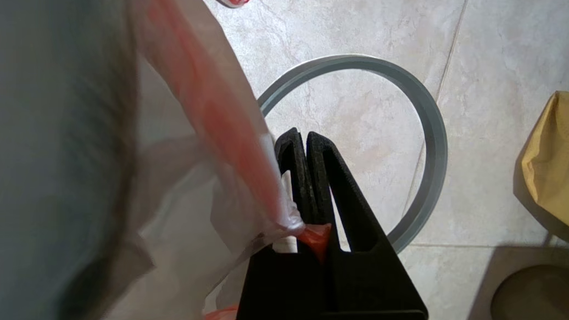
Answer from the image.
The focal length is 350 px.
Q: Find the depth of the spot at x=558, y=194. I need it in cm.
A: Roughly 44 cm.
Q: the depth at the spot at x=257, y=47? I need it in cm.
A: Roughly 33 cm.
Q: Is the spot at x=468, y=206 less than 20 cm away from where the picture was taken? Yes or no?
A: No.
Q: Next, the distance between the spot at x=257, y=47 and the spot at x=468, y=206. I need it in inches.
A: Roughly 14 in.
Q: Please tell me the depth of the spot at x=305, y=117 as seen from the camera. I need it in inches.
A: Roughly 15 in.
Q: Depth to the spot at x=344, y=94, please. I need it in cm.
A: Roughly 37 cm.
